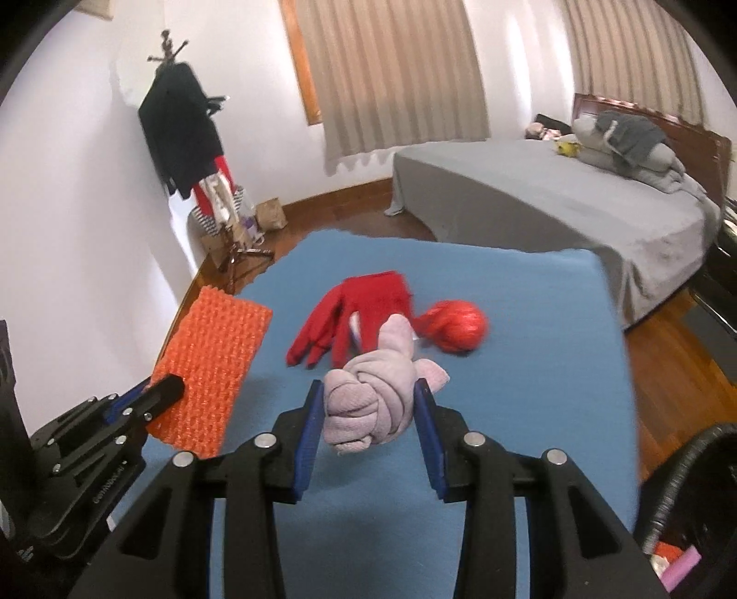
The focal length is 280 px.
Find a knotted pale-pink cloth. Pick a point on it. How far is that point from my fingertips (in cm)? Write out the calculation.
Where the fingertips would meet: at (372, 391), depth ≈ 12.9 cm
Knotted pale-pink cloth: at (369, 396), depth ≈ 10.7 cm
Forward = object depth − fingertip depth = 10.7 − 12.9 = -2.2 cm
Right of the fingertips ≈ -0.1 cm
Down from the fingertips ≈ -0.5 cm
Straight-line distance = √(forward² + right² + down²) = √((-2.2)² + (-0.1)² + (-0.5)²) = 2.3 cm
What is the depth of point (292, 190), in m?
2.229
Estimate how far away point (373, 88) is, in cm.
177.6
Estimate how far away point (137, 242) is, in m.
0.953
